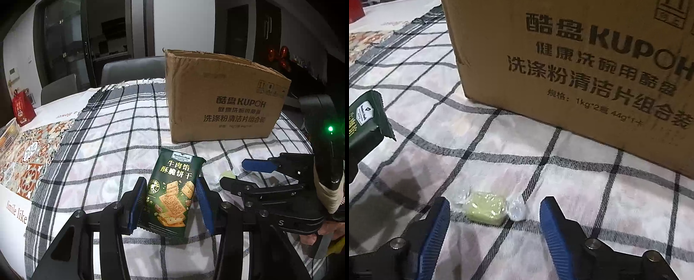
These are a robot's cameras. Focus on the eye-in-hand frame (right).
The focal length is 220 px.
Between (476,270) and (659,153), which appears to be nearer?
(476,270)

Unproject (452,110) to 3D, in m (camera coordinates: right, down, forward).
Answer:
(-0.064, -0.028, 0.197)

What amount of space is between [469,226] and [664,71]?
0.150 metres

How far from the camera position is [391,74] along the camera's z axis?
0.819 feet

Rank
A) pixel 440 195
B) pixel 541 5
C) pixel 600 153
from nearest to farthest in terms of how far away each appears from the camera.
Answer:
pixel 541 5 < pixel 440 195 < pixel 600 153

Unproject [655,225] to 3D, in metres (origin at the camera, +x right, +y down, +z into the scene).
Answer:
(0.097, 0.059, 0.125)

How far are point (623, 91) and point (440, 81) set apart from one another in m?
0.190

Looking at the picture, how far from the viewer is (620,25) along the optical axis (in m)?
0.094

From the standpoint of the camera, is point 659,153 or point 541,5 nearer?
point 541,5

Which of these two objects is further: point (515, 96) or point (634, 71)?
point (515, 96)

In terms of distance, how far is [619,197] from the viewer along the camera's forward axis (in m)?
0.140

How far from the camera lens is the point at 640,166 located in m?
0.156

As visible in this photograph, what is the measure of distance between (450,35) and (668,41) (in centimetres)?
14.8

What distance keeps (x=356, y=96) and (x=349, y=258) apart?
248mm

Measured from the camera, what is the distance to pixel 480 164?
15.9 cm

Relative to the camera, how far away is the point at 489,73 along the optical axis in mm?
164

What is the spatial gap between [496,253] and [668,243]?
0.119 m

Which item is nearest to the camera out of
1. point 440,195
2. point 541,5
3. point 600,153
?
point 541,5

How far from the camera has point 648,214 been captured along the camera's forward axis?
130mm

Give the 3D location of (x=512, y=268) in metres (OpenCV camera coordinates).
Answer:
(-0.003, 0.075, 0.113)

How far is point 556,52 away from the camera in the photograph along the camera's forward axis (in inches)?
4.93

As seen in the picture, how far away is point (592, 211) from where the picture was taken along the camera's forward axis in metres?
0.135
